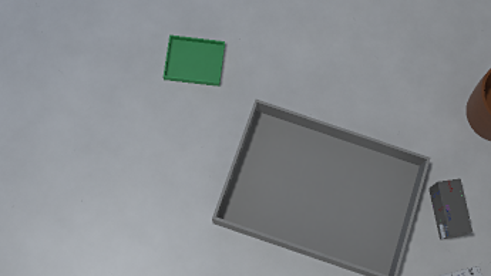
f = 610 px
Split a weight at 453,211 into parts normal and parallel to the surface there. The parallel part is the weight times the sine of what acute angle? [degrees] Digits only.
2
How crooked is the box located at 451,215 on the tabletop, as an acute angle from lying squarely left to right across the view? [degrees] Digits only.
82
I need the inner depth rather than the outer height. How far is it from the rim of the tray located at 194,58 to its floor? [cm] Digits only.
0.8
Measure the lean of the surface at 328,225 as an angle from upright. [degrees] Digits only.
90
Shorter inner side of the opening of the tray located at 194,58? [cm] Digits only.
5.7
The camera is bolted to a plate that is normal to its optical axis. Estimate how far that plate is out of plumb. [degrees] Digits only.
72
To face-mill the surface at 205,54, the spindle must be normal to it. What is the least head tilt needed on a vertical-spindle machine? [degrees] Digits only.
0
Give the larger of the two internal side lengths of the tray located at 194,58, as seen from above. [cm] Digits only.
7.0
